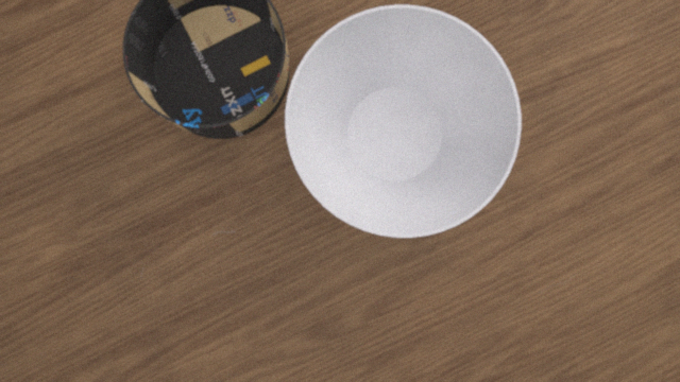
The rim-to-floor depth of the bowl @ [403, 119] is 43 millimeters.
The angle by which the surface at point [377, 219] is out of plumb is 34°.
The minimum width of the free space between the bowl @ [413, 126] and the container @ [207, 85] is 8 millimeters.
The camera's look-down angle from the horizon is 85°.
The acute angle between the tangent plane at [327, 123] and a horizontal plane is 50°.
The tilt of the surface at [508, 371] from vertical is 90°.
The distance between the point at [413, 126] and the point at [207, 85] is 130 millimeters.
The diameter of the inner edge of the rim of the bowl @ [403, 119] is 124 millimeters.
